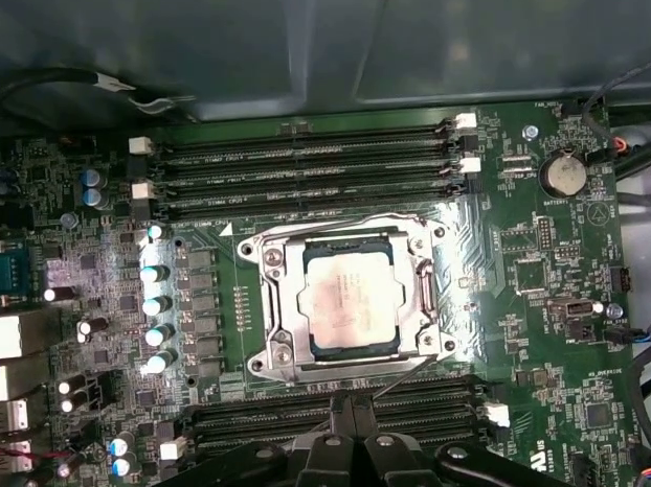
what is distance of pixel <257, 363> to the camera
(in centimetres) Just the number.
20.2
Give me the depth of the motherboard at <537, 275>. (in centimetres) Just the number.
21.0
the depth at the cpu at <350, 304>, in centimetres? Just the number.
19.5
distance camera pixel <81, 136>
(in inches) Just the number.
7.8
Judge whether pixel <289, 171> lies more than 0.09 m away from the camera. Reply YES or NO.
YES
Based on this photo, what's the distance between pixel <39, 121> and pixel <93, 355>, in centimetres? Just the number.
10.7
